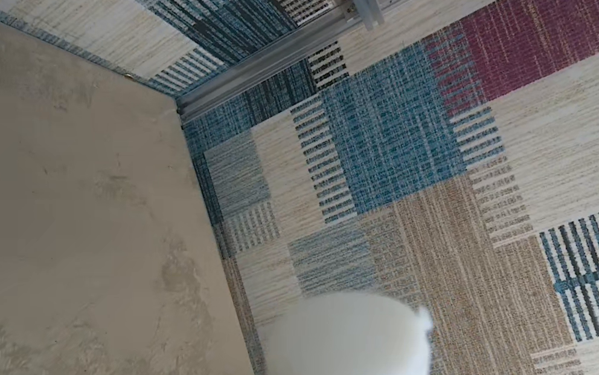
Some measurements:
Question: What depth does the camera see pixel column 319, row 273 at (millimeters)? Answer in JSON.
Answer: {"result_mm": 713}

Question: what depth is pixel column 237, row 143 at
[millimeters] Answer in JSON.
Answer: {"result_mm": 801}

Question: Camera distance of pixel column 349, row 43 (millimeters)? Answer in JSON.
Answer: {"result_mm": 723}

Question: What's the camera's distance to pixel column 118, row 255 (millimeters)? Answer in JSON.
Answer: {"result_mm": 528}

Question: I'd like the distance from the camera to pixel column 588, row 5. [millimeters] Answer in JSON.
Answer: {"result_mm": 575}

